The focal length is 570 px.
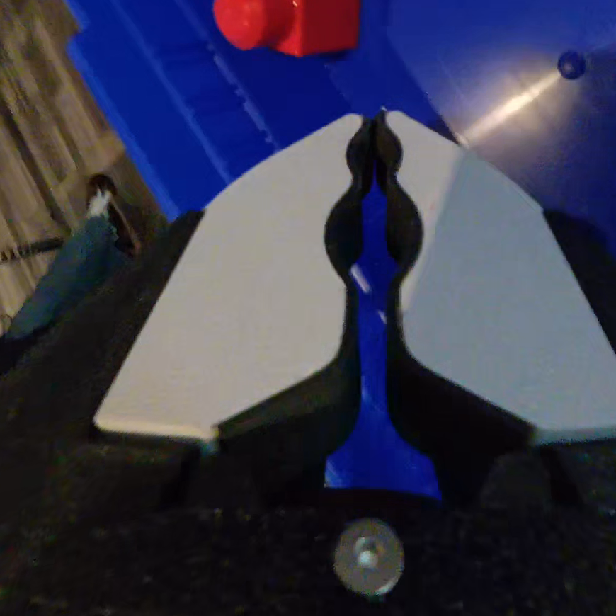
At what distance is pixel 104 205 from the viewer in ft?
6.68

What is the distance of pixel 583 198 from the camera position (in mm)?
198

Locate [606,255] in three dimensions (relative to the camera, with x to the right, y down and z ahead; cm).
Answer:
(4.7, -0.8, 8.5)

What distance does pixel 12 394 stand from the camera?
7.6cm

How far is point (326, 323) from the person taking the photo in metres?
0.08

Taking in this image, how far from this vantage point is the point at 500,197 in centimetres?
9.6

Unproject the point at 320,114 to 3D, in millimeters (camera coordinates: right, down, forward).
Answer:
(7, -86, 239)

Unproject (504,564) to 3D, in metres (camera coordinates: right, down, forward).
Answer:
(0.018, 0.021, 0.055)

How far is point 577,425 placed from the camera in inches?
2.64

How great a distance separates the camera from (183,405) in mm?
73

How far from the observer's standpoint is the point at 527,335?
0.07 metres

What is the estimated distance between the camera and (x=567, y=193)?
0.20 meters
